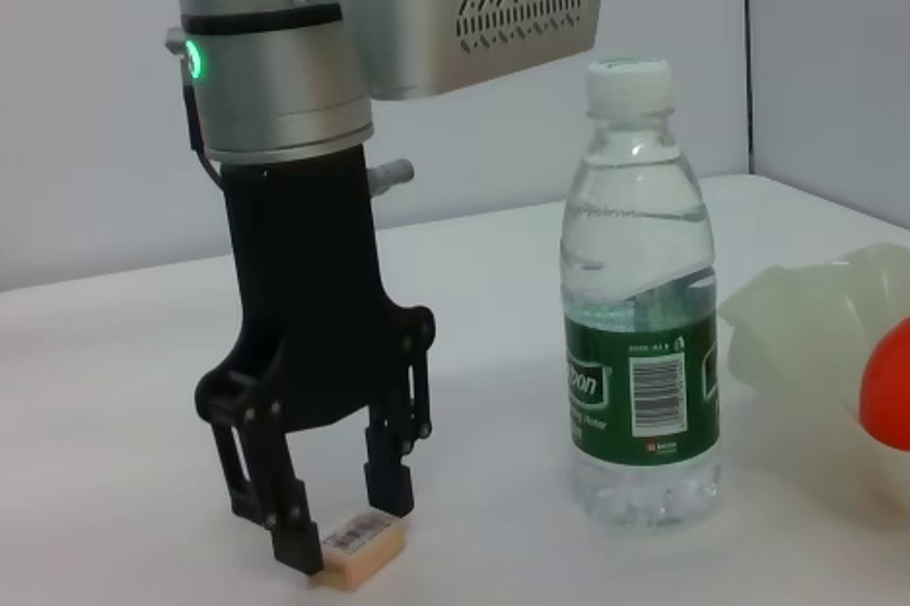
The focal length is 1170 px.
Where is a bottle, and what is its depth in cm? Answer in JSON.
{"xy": [634, 241], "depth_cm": 43.0}
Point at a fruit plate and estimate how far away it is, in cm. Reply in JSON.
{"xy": [807, 325], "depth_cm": 55.0}
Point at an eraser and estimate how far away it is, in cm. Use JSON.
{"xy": [358, 548], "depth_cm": 43.3}
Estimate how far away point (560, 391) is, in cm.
58.9
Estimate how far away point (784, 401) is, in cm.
45.6
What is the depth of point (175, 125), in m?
0.843
